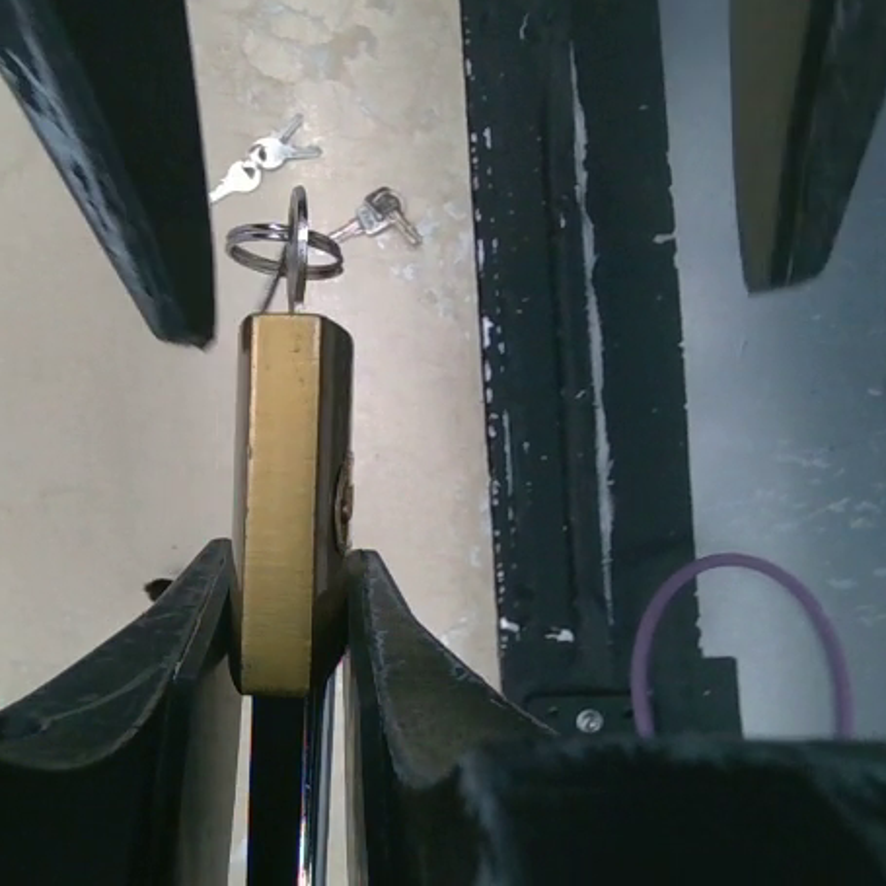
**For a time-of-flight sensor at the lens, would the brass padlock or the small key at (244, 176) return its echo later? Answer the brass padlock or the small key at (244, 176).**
the small key

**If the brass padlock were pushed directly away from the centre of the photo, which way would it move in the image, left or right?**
left

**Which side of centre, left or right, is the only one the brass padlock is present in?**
left

